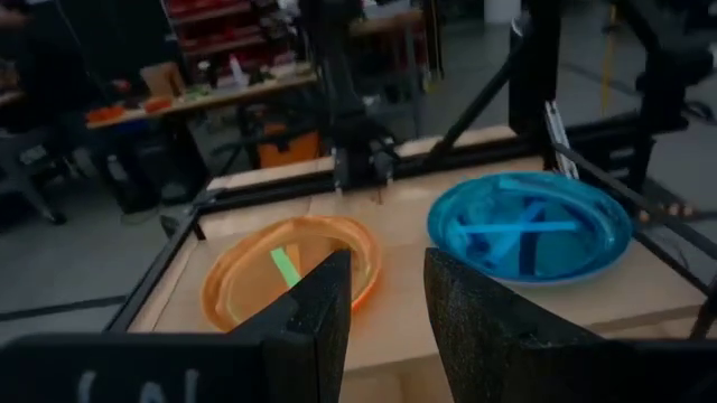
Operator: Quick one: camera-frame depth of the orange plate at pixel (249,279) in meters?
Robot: 0.33
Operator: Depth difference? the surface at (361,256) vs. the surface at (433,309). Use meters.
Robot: 0.23
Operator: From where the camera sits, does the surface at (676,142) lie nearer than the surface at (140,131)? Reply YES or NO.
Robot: YES
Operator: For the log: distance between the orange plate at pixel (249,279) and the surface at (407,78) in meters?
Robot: 3.19
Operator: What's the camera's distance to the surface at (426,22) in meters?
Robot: 3.69
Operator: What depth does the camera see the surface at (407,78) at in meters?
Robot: 3.24
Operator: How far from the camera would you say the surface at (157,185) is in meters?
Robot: 3.10
